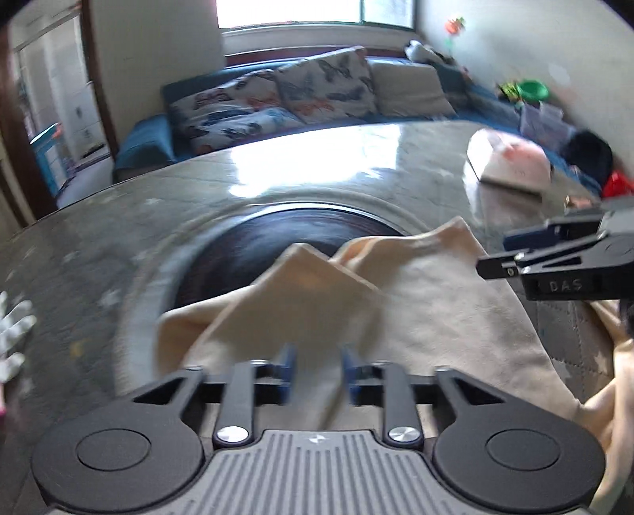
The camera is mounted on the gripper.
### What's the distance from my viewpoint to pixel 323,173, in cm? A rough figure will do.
Around 36 cm.

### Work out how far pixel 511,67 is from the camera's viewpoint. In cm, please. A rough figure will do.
Around 150 cm.

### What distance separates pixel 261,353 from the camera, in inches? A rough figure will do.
Around 6 in.

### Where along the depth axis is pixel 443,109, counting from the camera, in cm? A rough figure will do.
Around 171 cm.

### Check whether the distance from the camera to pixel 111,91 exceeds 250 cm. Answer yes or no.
No.

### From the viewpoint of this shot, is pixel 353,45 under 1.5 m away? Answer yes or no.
No.

